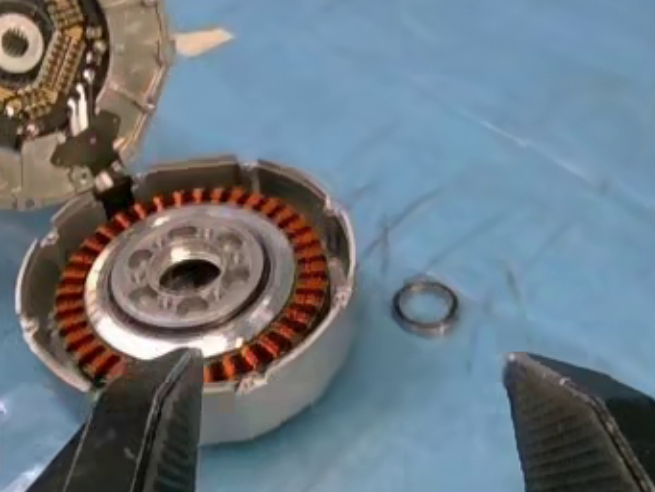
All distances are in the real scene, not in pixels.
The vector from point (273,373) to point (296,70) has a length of one hundred eighty-one millimetres.
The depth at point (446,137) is two hundred eighty-nine millimetres.
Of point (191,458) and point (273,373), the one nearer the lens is point (191,458).
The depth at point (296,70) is three hundred thirty-three millimetres.
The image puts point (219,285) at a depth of two hundred four millimetres.
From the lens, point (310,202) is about two hundred twenty-eight millimetres away.
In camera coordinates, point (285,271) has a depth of two hundred seven millimetres.
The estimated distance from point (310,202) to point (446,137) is eighty-three millimetres.
